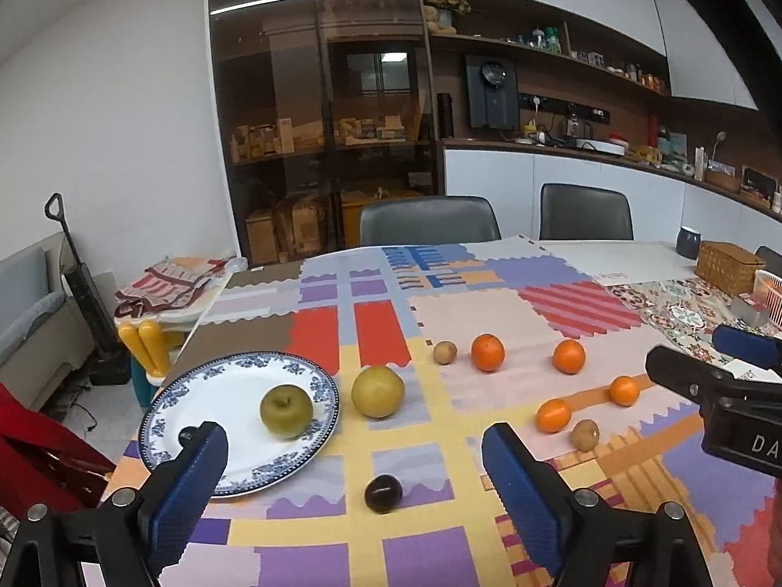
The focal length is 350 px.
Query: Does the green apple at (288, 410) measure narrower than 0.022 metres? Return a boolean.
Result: False
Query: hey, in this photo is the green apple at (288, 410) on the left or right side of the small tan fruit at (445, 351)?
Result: left
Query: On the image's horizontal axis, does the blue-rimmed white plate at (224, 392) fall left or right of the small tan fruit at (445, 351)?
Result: left
